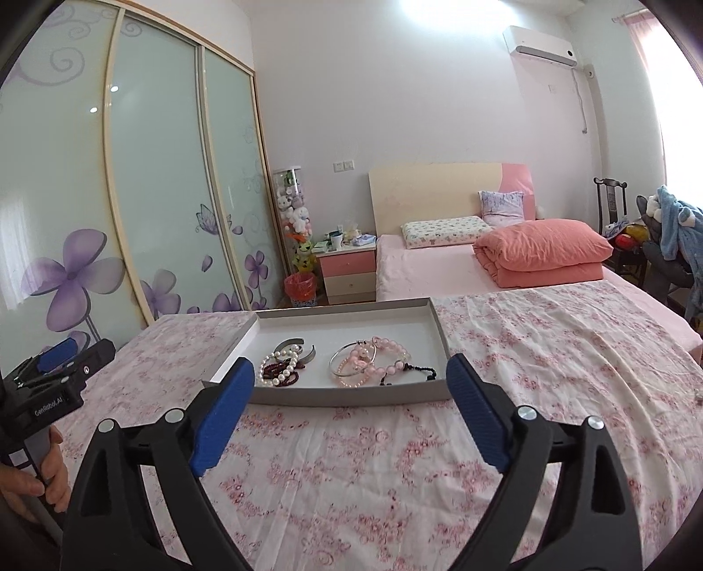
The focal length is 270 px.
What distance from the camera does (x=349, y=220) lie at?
7.657ft

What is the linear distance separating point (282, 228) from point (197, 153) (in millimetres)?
1190

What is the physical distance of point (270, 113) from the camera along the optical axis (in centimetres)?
202.7

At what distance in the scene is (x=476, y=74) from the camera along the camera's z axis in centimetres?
167.9

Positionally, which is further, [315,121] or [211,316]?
[315,121]

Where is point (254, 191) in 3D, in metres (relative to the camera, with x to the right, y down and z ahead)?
(-0.781, -0.755, 2.001)

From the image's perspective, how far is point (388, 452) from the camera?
0.23 meters

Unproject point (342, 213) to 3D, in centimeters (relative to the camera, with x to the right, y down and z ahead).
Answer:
(-7.2, -62.6, 232.0)

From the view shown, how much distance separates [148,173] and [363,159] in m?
1.69

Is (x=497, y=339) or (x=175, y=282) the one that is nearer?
(x=497, y=339)

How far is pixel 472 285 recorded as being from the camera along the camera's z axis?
1.23m

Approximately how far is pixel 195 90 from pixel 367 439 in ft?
6.43

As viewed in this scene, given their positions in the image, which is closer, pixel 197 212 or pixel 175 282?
pixel 175 282

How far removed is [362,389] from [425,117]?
2.34 metres

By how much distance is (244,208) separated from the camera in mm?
1838

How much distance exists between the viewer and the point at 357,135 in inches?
80.87

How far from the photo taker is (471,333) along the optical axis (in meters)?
0.39

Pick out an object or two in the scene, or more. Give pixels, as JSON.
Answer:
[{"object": "silver bangle", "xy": [349, 363]}, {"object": "black cord", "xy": [420, 369]}]
